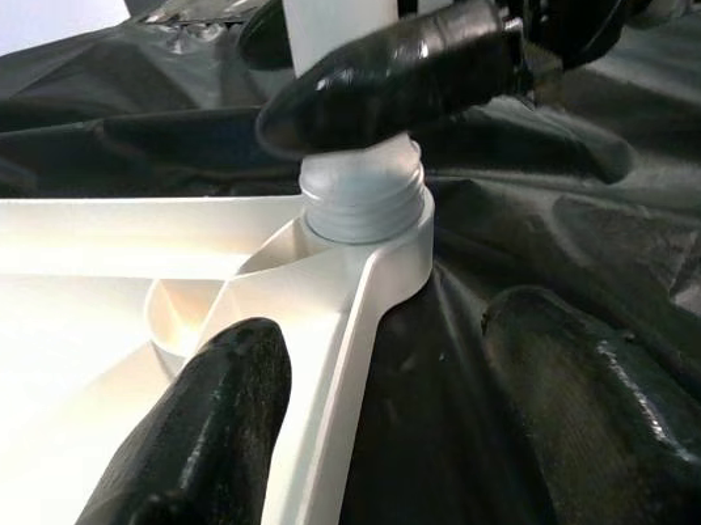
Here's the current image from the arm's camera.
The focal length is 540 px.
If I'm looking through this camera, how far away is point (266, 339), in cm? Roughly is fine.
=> Estimated at 9 centimetres.
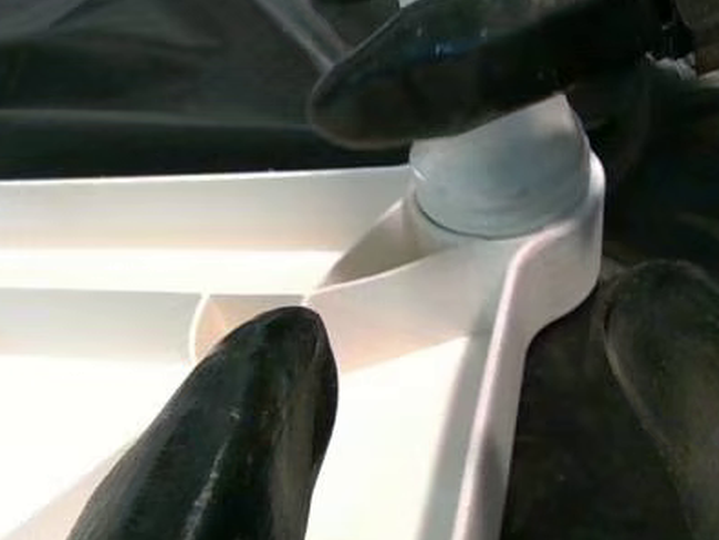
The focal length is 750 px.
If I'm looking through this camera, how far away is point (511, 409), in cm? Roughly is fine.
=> Estimated at 18 centimetres.
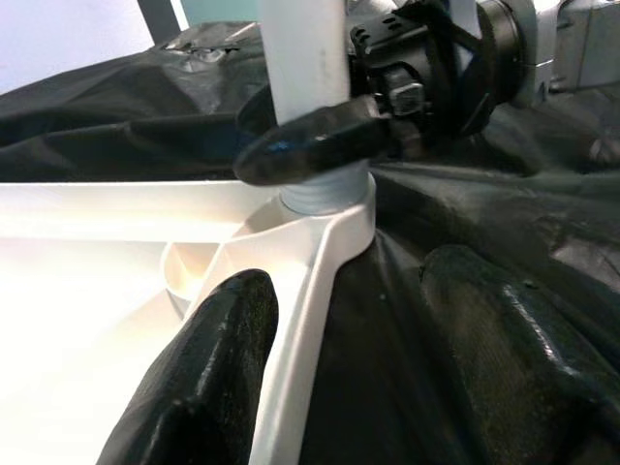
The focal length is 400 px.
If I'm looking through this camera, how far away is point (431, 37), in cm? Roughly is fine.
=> Estimated at 16 centimetres.
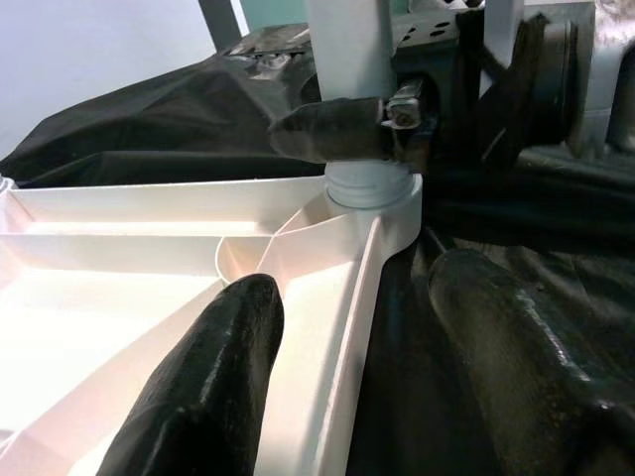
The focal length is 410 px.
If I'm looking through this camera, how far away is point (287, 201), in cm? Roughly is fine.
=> Estimated at 25 centimetres.
